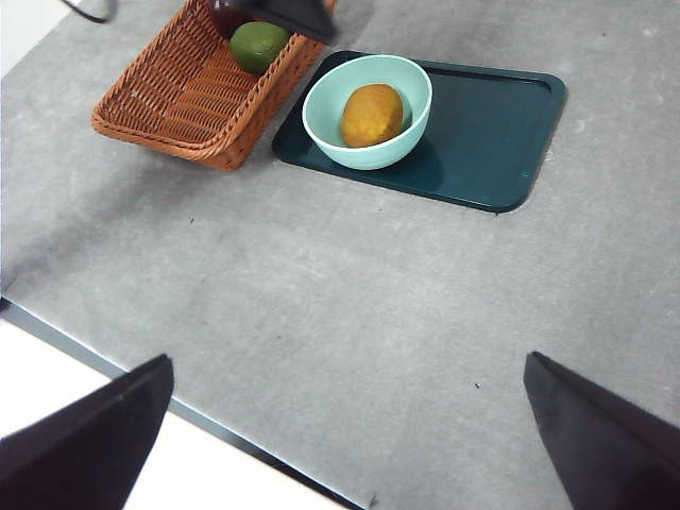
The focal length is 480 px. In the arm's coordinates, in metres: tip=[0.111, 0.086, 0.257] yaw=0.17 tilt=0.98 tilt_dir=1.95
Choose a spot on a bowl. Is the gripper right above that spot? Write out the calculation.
Bowl: at (324, 107)
Spot straight below the gripper: (455, 492)
Gap right in the image: about -0.082 m
Gap up in the image: about 0.336 m
Image right, in the arm's axes = (cos(yaw), sin(yaw)) = (cos(0.17), sin(0.17)) = (0.986, 0.169)
Image up, in the arm's axes = (-sin(yaw), cos(yaw)) = (-0.169, 0.986)
Move = gap right * image right + gap up * image up = -0.082 * (0.986, 0.169) + 0.336 * (-0.169, 0.986) = (-0.138, 0.317) m
New position = tip + move = (0.111, 0.086) + (-0.138, 0.317) = (-0.027, 0.403) m
Length of the move = sqrt((-0.138)^2 + 0.317^2) = 0.346 m
Lined up (within 0.02 m)? 0.346 >= 0.02, so no
